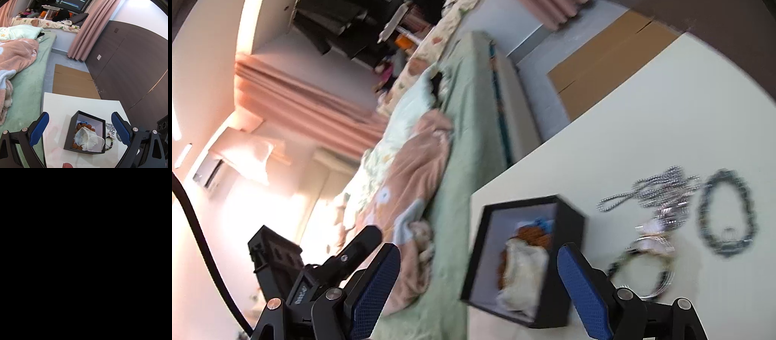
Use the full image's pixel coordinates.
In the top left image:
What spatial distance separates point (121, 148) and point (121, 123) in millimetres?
300

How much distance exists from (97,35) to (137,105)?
139.9 centimetres

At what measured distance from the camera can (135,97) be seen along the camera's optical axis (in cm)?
68.0

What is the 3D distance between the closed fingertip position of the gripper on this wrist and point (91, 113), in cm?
20.5

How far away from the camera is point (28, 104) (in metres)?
0.208

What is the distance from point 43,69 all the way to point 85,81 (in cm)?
93.0

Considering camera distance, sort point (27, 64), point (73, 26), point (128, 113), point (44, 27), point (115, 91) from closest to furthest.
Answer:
1. point (27, 64)
2. point (128, 113)
3. point (115, 91)
4. point (44, 27)
5. point (73, 26)

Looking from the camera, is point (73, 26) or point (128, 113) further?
point (73, 26)

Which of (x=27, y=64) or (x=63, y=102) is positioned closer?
(x=63, y=102)

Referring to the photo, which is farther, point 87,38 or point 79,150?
point 87,38

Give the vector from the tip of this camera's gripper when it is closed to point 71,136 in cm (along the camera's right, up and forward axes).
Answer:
(-2.2, -8.6, 3.8)

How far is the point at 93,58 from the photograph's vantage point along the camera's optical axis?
154.2 cm

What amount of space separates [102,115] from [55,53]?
5.347 feet

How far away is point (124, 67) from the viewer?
2.870 feet

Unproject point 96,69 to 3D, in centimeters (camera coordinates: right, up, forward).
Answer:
(22.7, 25.9, 139.0)

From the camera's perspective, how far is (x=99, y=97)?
3.803 ft

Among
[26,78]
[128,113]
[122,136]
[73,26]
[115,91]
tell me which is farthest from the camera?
[73,26]

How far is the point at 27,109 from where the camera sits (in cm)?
19.6

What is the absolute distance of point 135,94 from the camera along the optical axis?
2.280 feet

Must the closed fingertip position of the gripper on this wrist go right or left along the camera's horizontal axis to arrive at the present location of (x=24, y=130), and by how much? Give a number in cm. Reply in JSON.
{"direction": "left", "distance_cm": 5.5}

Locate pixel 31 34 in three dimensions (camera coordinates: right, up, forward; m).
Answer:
(-0.429, 0.432, 0.464)

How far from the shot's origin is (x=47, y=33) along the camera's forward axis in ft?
3.098

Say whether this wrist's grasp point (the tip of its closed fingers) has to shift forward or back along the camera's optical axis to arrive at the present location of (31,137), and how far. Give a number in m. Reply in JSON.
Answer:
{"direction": "back", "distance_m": 0.076}

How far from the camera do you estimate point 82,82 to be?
3.994ft

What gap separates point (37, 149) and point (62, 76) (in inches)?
40.72

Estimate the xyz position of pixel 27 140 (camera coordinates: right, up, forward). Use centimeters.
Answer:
(-5.0, -4.9, 4.3)

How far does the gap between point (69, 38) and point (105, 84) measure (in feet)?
3.784
